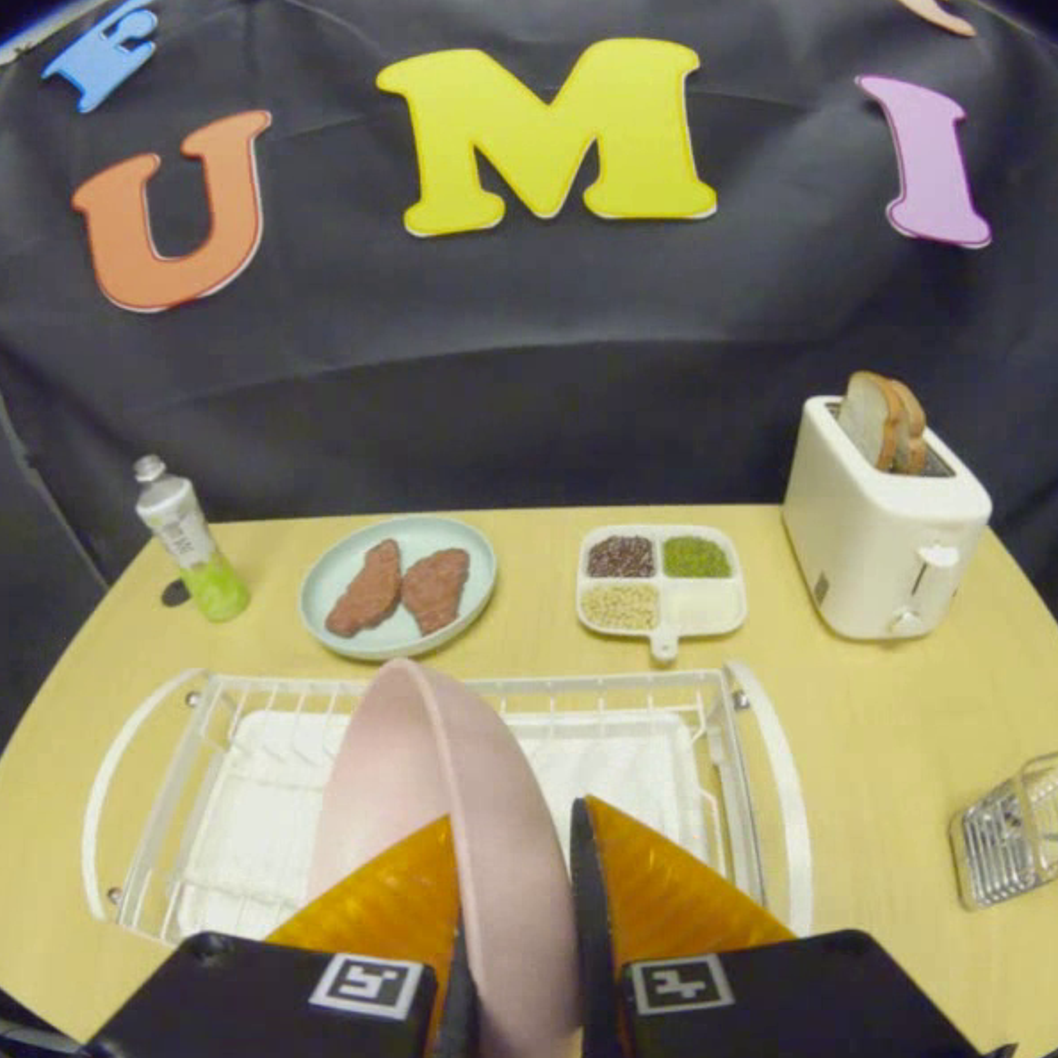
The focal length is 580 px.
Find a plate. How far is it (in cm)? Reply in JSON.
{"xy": [423, 535], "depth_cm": 63.9}
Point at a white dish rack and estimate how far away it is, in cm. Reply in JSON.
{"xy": [629, 740], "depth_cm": 41.5}
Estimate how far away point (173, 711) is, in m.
0.468
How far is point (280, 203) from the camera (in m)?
0.450
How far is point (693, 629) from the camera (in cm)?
49.8
